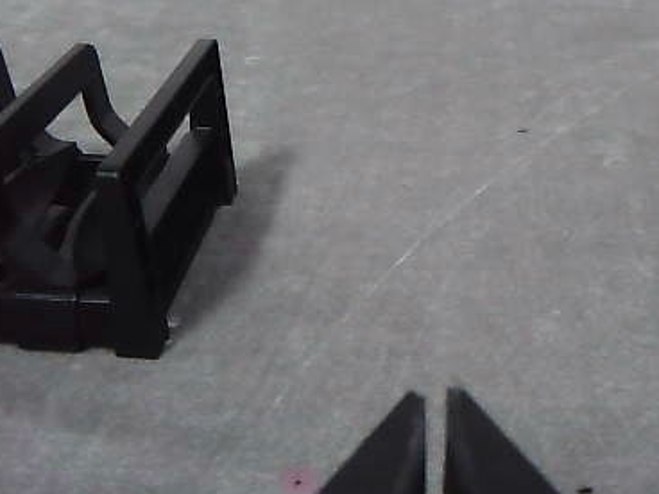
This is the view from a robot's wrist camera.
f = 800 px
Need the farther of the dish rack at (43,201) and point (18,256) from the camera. the dish rack at (43,201)
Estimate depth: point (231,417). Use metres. about 0.280 metres
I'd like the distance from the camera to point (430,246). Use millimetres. about 354 millimetres
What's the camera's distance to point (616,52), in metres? about 0.527 metres
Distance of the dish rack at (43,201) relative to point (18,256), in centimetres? about 6.5 centimetres
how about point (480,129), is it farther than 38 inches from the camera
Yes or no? no
